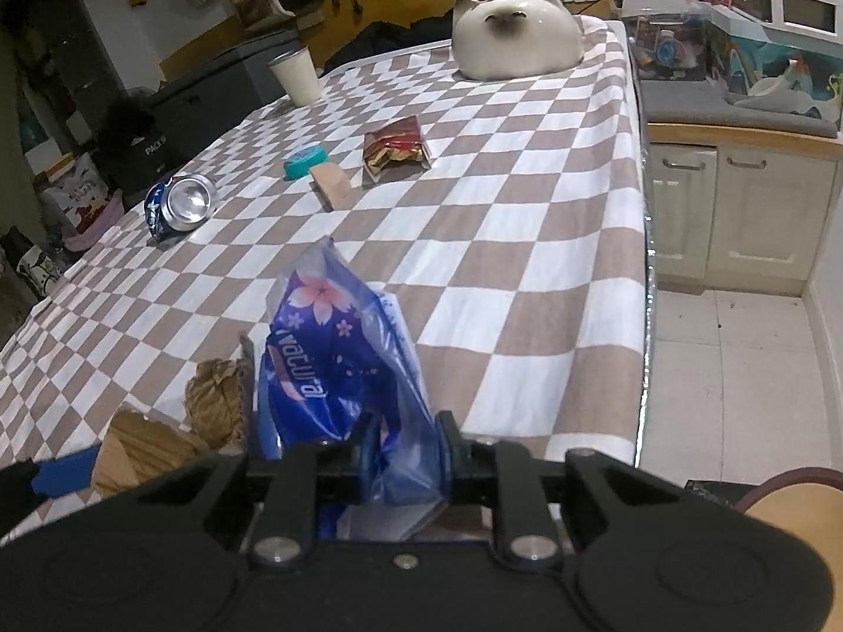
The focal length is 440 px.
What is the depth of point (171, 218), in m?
0.41
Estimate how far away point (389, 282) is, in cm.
25.4
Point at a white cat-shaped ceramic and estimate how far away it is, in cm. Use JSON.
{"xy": [516, 36], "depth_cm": 44.6}
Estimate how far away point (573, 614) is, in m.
0.04
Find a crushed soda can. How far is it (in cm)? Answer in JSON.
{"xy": [180, 203], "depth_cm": 41.0}
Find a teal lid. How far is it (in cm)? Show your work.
Location: (297, 166)
Edges: (286, 174), (323, 147)
Span in the image = √((323 - 286)² + (174 - 147)²) = 46 px
Actual span ≈ 4.8 cm
Distance from the camera = focal length · actual span / span in the image = 440 · 4.8 / 46 = 45.9 cm
